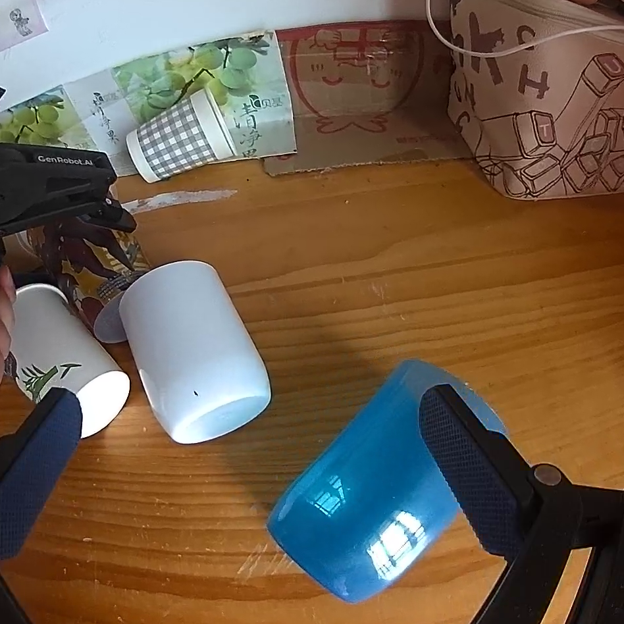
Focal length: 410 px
Operator: Which side edge of the image is the white cup at (x=204, y=376) not nearer to than the blue cup at (x=372, y=500), right or left?
(a) right
(b) left
Robot: a
Operator: Suppose the blue cup at (x=372, y=500) is dragged straight away from the white cup at (x=204, y=376). Which way does it move in the camera's view, left or right?
(a) right
(b) left
Robot: a
Operator: To tow the patterned bag at (x=569, y=117) further from the centre of the photo, which side of it should the rope be tied to, right or left?
(a) right
(b) left
Robot: a
